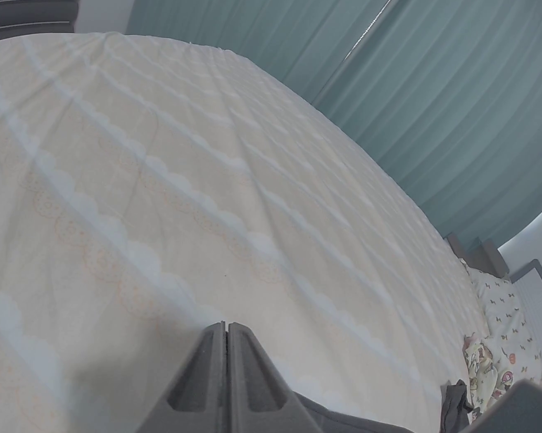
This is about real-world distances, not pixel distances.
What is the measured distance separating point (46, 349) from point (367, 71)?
1.45m

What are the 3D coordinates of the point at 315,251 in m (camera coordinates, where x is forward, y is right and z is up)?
(0.224, 0.047, -0.036)

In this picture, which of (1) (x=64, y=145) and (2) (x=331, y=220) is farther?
(2) (x=331, y=220)

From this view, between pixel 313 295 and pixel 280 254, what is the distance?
47mm

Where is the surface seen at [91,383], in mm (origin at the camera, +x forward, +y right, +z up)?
(59, -76, -78)

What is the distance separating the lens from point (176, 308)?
107 millimetres

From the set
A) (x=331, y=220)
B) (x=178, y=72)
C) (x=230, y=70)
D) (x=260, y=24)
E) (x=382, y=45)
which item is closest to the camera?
(x=331, y=220)

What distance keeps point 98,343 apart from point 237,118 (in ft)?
1.12

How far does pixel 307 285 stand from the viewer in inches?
7.33

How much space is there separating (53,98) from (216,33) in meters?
1.50

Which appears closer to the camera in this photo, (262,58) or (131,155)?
(131,155)

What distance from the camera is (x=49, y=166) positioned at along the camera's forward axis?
0.329 ft

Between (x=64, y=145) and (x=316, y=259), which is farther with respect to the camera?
(x=316, y=259)

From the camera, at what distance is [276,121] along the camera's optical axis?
1.418 ft

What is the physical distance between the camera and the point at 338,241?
267 mm

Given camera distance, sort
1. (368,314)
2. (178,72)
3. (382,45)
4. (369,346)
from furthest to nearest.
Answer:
(382,45) → (178,72) → (368,314) → (369,346)

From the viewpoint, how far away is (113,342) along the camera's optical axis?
7.7cm

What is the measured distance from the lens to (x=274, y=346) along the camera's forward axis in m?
0.13

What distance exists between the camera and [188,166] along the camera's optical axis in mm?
187

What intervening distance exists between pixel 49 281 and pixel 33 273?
11 millimetres

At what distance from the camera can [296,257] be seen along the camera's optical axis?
0.655 ft

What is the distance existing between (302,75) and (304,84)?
52 mm

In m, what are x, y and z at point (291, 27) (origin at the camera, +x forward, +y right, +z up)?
(1.011, 0.169, 1.085)
